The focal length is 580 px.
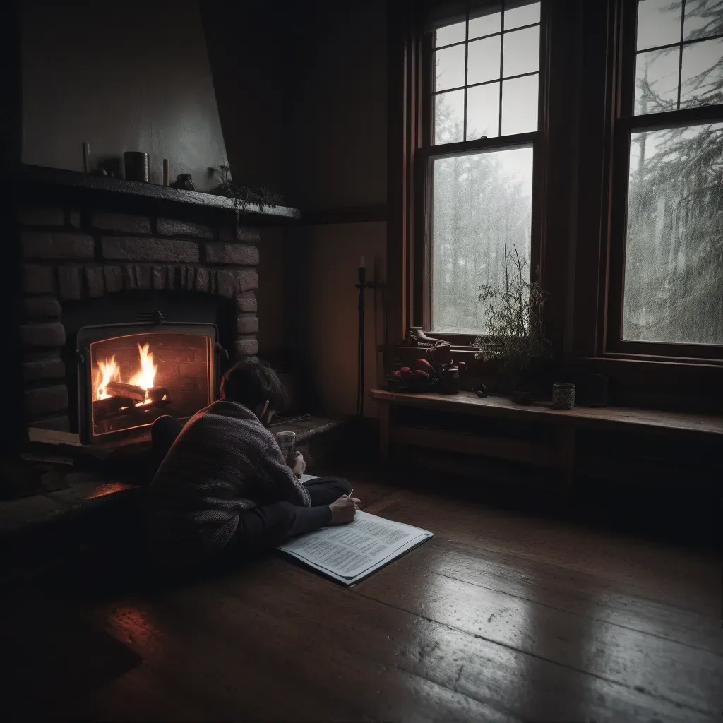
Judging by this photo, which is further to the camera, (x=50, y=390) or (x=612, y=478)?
(x=612, y=478)

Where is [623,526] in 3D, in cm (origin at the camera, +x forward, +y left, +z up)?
(265, -119, -75)

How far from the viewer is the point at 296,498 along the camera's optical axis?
227 cm

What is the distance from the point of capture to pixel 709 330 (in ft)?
9.50

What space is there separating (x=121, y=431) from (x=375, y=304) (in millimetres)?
1746

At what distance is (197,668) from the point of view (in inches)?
64.3

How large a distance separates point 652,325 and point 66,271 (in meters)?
2.85

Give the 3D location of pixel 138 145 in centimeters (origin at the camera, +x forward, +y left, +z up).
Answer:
(282, 108, 105)

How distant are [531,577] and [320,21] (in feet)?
11.9

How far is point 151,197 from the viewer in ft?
8.68

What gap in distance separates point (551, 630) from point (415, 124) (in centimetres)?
296

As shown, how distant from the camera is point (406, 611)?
192cm

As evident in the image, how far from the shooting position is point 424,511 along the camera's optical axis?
283cm

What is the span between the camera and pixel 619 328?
3.12 m

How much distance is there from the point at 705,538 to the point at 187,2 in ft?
11.9

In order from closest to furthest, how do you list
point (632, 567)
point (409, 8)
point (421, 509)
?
point (632, 567) < point (421, 509) < point (409, 8)

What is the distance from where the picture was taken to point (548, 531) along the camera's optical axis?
2.59 meters

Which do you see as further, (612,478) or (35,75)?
(612,478)

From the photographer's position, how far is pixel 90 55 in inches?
103

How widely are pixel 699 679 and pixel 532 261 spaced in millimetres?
2234

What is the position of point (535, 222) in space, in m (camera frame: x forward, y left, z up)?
(3.27, -0.98, 0.78)

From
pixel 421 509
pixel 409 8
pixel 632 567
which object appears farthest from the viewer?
pixel 409 8

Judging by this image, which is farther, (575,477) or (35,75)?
(575,477)
